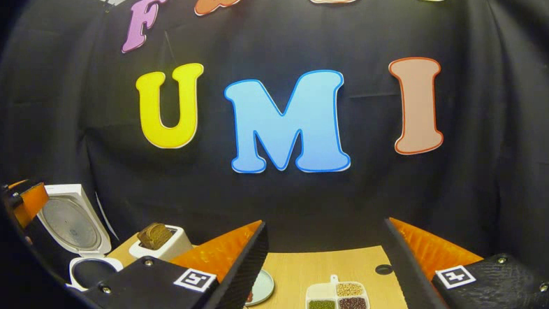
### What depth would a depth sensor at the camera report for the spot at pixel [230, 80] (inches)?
23.8 in

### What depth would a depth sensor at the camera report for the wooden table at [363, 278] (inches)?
19.2 in

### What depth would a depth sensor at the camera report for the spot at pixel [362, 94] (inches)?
20.1 in

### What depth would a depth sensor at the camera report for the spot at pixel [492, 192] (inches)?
16.3 in

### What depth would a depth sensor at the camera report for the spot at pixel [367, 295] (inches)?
16.6 in

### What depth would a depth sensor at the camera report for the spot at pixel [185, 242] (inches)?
24.8 in

